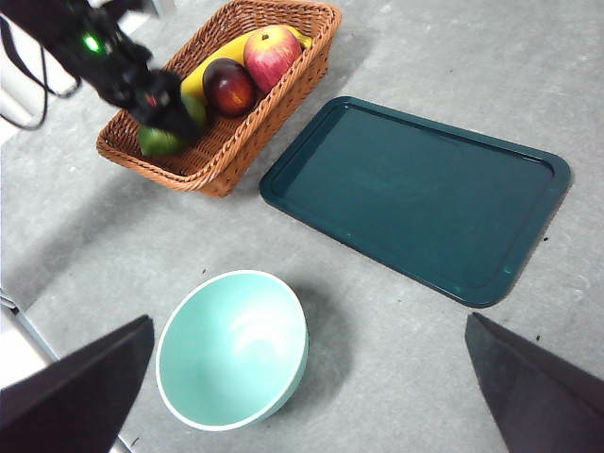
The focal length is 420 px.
Can you tell how far the teal bowl at pixel column 234, row 349 is from the camera?
37.3 centimeters
Depth to the red-orange fruit at pixel column 271, row 55, please.
48.1 centimeters
Based on this photo, what's the distance between the teal bowl at pixel column 234, row 349 and the red-orange fruit at pixel column 271, row 55?
32.0 centimeters
the depth at the basket at pixel column 247, row 137?
43.6 centimeters
At what distance from the camera does the maroon fruit at pixel column 228, row 85 appear?
49.1 centimeters
If you measured straight from the surface at column 180, row 144 to the maroon fruit at pixel column 228, row 85 with a ruler, what would you get?
9.2 centimeters
I need to know: is the surface at column 435, row 209 nearer the camera than the surface at column 172, row 154 is?
yes
The surface at column 180, row 144 is how far from the camera?
51.2 centimeters
